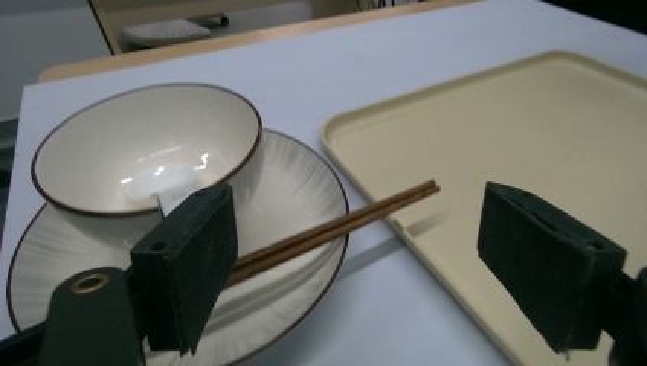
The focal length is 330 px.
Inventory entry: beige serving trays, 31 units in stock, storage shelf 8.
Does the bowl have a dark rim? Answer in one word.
Yes
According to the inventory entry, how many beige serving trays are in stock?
There are 31 units in stock.
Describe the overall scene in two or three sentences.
A white bowl holding a white utensil sits on a matching plate, with a pair of brown chopsticks lying across the plate's edge. A beige tray rests to the right on a pale tabletop. Two dark gripper fingers reach in from the bottom of the view.
How far off is the surface at (141, 237) from whoever took this picture? Answer in m. Just the number.
0.152
Give me the depth of the chopsticks at (344, 224). Answer in m. Just the number.
0.180
Where along the depth axis is the surface at (276, 316), counting from the camera? Answer in m. Just the number.
0.171
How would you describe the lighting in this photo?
The lighting is fairly dim, with a few bright reflections inside the bowl.
How far from the camera would you say the surface at (345, 16) is? Answer in m. Just the number.
0.576
